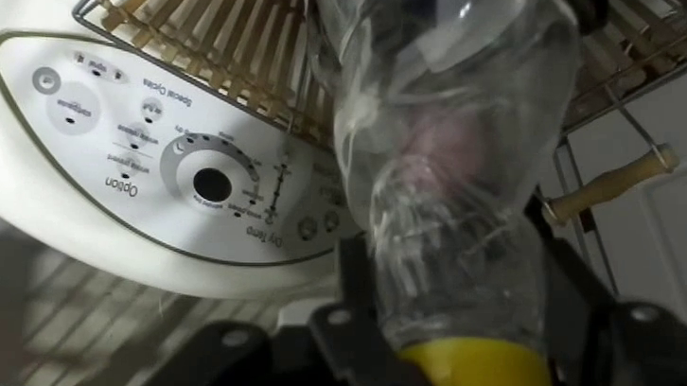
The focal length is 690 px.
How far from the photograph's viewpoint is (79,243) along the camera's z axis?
503 mm

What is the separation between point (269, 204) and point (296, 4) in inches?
6.71

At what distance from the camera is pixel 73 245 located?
0.50 meters

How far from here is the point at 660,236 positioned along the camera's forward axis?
175.7 centimetres

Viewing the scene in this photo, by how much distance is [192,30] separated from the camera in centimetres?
45.1

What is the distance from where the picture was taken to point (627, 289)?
5.931 ft

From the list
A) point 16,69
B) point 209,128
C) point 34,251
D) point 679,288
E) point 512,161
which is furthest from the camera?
point 679,288

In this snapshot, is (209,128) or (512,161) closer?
(512,161)

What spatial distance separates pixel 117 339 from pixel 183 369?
2.332ft

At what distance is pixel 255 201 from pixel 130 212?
0.371ft

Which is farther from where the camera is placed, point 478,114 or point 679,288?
point 679,288

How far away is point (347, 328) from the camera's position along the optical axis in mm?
121

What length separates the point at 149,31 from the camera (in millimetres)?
424

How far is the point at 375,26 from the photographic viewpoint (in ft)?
0.66

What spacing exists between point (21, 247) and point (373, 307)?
2.319ft

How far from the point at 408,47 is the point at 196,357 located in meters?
0.11

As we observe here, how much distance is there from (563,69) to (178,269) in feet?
1.34

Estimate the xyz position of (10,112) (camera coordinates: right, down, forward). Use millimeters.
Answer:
(-221, -54, 458)

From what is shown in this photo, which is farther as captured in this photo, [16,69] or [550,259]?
[16,69]

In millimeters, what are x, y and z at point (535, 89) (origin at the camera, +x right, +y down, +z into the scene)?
(49, -27, 179)

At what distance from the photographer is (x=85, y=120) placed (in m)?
0.49

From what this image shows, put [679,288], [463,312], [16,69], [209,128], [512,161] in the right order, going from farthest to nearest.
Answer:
1. [679,288]
2. [209,128]
3. [16,69]
4. [512,161]
5. [463,312]

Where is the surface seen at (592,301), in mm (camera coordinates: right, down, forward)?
(48, 21, 136)
